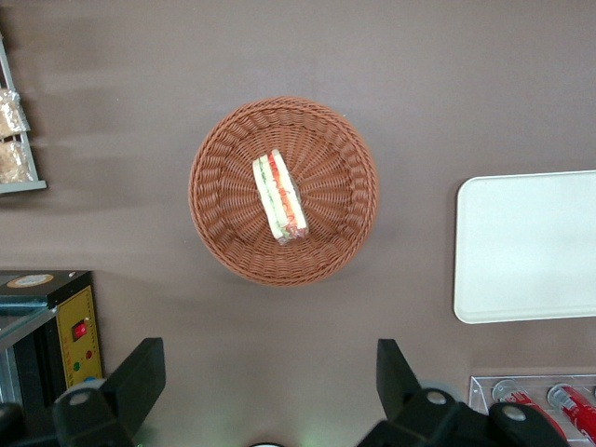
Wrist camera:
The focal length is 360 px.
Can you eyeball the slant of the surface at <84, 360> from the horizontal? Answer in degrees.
88

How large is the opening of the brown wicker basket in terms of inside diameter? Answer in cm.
27.5

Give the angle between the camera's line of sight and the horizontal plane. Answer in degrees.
79

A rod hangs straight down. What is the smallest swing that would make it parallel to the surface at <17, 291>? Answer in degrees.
4

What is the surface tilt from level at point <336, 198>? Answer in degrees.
1

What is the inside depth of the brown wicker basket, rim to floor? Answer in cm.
4.4

